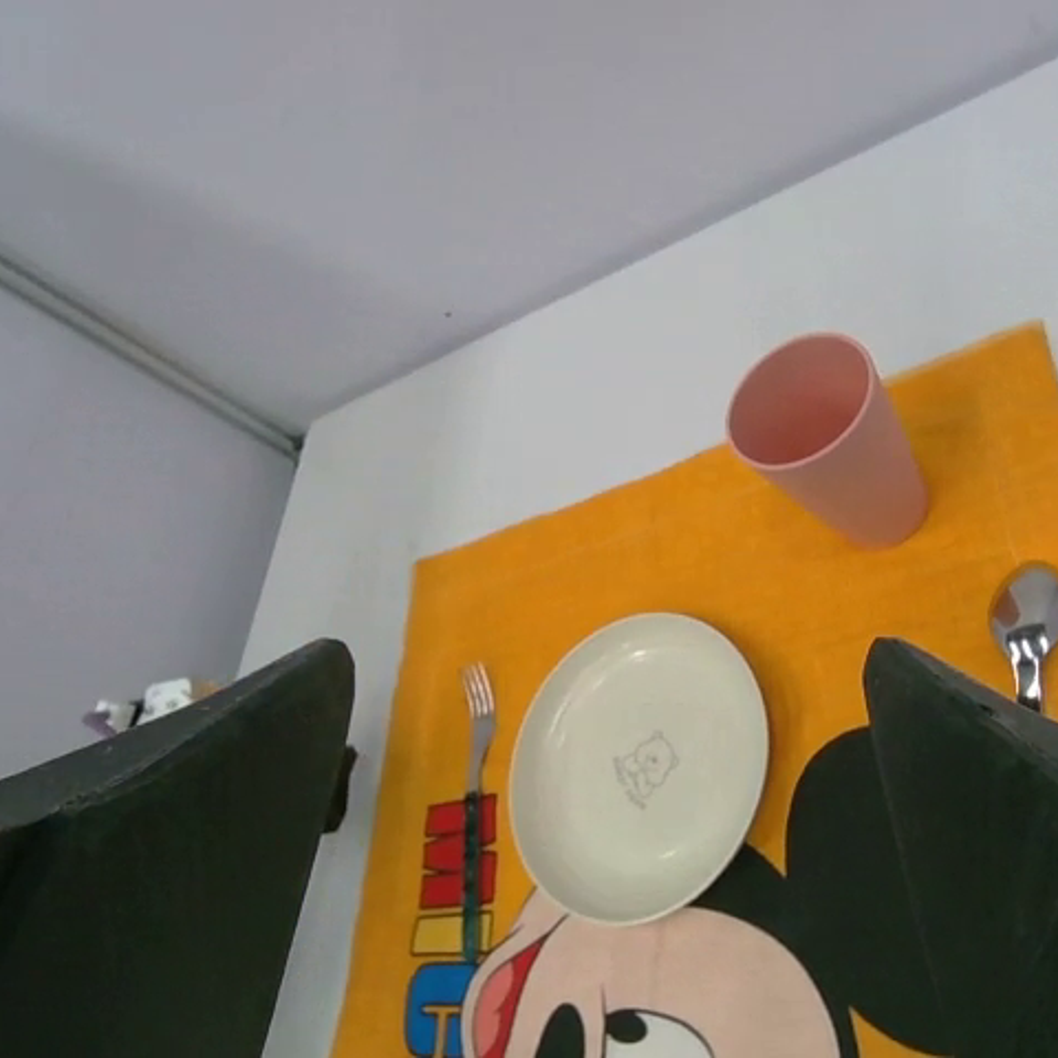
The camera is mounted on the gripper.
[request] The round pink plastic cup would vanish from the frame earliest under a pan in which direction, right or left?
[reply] left
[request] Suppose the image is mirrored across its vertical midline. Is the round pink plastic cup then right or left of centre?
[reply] left
